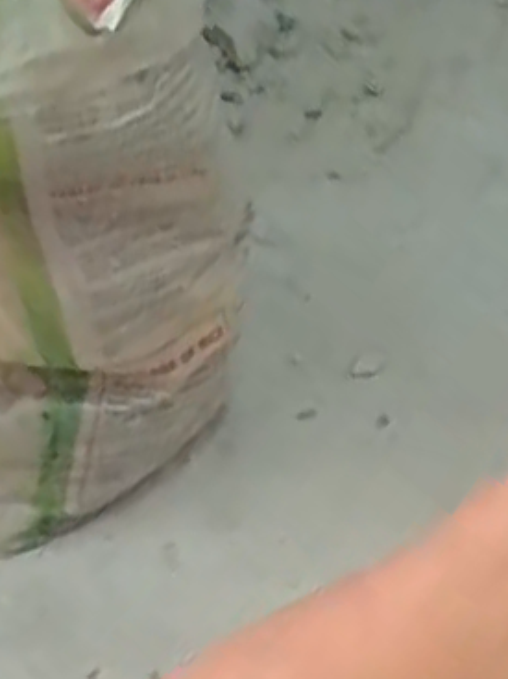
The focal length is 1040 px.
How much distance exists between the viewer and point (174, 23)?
679mm

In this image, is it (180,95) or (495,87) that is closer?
(180,95)

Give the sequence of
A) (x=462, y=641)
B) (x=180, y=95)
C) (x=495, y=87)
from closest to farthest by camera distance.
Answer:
(x=462, y=641), (x=180, y=95), (x=495, y=87)

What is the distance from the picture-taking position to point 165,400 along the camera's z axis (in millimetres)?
837

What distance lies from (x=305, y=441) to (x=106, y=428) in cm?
21.2

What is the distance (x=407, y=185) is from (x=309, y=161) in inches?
5.12

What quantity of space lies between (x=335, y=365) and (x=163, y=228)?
0.332 meters

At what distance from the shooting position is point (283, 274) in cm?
115.0

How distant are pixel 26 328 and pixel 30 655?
260 millimetres

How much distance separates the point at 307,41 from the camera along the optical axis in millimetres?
1674

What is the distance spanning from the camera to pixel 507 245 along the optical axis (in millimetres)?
1245

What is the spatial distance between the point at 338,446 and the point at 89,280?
32.9cm

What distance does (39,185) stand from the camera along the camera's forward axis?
0.682m

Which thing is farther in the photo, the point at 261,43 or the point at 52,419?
the point at 261,43

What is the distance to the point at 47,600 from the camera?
0.815 meters

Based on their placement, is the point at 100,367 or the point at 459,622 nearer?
the point at 459,622

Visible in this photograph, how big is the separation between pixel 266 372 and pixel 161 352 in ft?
0.664

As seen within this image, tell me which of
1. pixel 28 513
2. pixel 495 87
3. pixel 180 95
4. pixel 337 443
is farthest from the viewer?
pixel 495 87

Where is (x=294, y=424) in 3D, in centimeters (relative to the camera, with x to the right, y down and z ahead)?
(3.7, 7.9, 96.7)

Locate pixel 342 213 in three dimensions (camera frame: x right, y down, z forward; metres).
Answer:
(0.105, -0.148, 1.291)

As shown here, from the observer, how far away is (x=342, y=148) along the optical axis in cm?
141.5

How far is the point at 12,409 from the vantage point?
0.831 m

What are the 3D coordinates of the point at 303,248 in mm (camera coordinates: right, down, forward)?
(55, -100, 1209)
